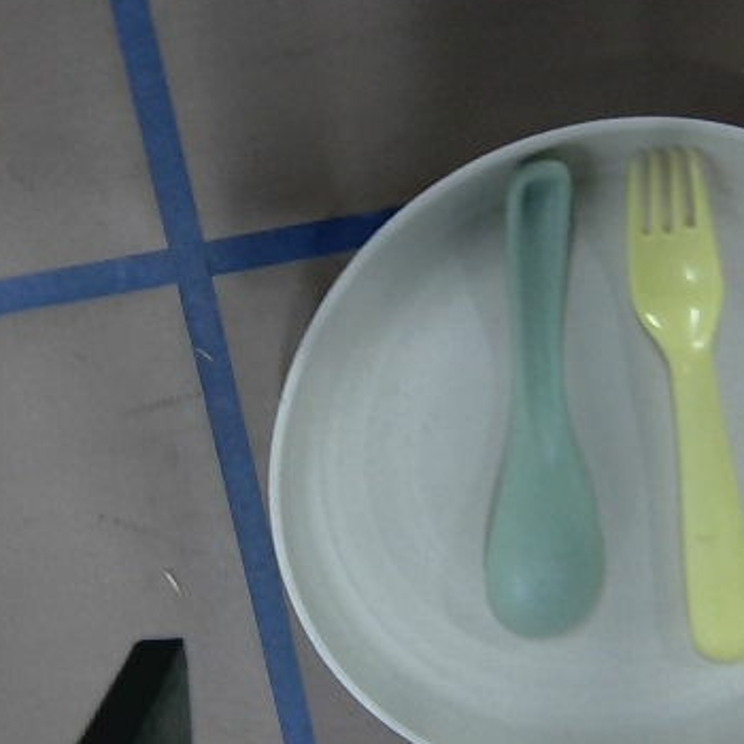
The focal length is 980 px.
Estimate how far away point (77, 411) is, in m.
0.26
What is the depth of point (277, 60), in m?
0.24
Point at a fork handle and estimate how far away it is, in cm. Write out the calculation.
Pixel: (717, 551)
Endpoints: (682, 509), (741, 503)
Size in the image = √((741 - 682)² + (509 - 503)²) = 59 px
True size ≈ 1.5 cm
Depth = focal length × true size / size in the image = 980 × 1.5 / 59 = 24.9 cm
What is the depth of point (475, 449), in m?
0.26
